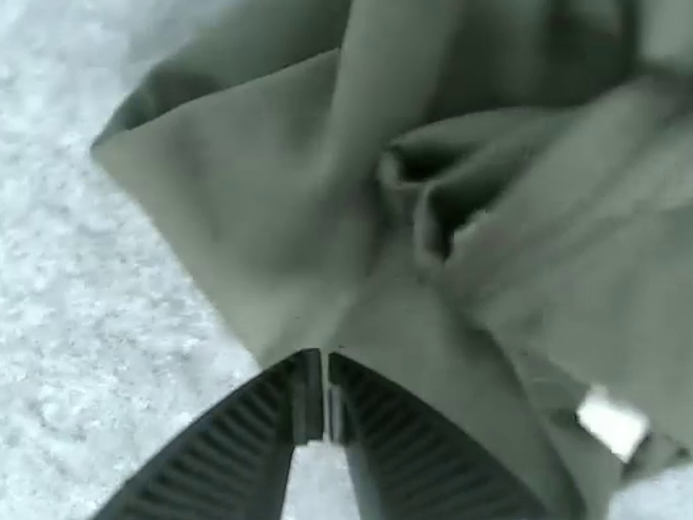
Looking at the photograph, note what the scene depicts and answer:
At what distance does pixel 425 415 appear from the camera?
0.348 ft

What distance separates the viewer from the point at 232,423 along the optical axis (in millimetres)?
105

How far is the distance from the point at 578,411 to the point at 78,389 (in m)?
0.14

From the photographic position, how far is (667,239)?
0.399ft

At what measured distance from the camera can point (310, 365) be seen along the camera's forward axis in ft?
0.41

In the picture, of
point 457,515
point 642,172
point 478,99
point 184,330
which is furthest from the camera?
point 184,330

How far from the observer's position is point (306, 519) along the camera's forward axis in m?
0.20

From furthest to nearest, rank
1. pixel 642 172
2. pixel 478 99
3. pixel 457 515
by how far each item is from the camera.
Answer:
1. pixel 478 99
2. pixel 642 172
3. pixel 457 515

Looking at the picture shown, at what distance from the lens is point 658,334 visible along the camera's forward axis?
12.5 centimetres

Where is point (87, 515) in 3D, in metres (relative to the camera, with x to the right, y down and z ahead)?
(-0.088, 0.086, 0.202)

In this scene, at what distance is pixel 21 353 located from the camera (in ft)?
0.58

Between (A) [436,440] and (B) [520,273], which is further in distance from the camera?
(B) [520,273]

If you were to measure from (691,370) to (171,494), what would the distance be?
109 mm

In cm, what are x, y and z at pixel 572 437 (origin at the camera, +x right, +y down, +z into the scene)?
(5.2, 4.1, 13.6)

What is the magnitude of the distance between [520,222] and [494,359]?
0.03 meters

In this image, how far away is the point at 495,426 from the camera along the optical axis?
13.7 centimetres

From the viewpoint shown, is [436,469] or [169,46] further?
[169,46]

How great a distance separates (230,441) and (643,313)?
0.09 m

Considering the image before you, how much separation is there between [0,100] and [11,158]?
14mm

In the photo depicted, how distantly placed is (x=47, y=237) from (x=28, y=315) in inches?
1.03

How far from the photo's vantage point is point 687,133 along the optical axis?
115 mm

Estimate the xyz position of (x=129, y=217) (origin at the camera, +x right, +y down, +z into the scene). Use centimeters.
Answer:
(-5.8, -1.1, 16.0)

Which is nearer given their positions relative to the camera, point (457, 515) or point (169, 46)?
point (457, 515)
